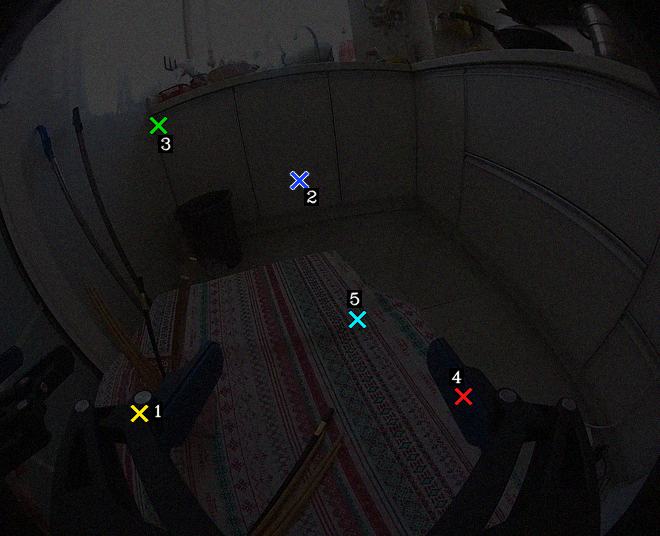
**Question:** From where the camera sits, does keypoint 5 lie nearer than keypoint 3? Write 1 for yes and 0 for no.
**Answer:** 1

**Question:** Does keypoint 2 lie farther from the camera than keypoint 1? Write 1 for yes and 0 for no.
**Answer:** 1

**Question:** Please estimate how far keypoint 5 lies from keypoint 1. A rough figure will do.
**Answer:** 35cm.

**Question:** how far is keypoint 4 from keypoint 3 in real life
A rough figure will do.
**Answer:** 130cm.

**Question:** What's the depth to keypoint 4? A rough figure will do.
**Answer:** 7cm.

